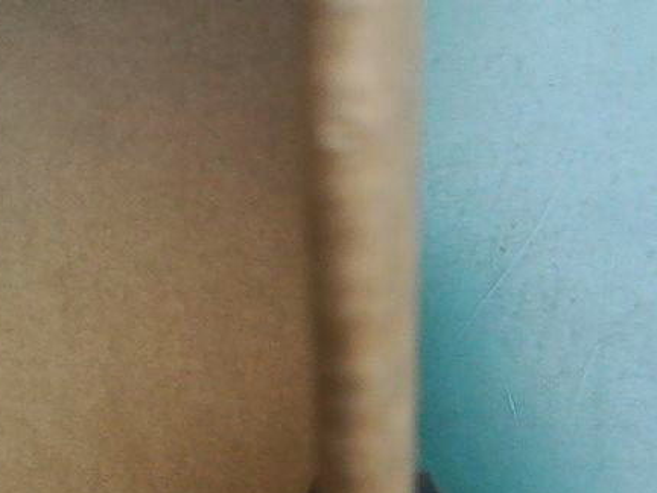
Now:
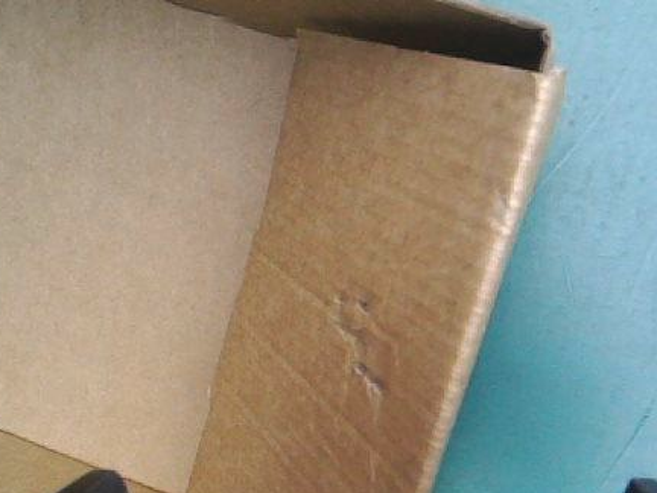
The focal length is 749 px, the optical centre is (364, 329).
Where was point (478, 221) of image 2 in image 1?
moved
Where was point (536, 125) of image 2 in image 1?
moved
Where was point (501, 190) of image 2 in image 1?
moved
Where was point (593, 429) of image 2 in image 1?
out of view
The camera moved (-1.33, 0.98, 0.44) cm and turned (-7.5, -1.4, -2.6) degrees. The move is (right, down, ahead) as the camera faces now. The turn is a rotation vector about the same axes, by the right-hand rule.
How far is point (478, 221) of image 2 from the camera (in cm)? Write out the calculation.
Same point in image 1: it moved, so can't triangulate
Depth by eye ≈ 15.5 cm
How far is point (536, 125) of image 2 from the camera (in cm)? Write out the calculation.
Same point in image 1: it moved, so can't triangulate
Depth by eye ≈ 14.6 cm
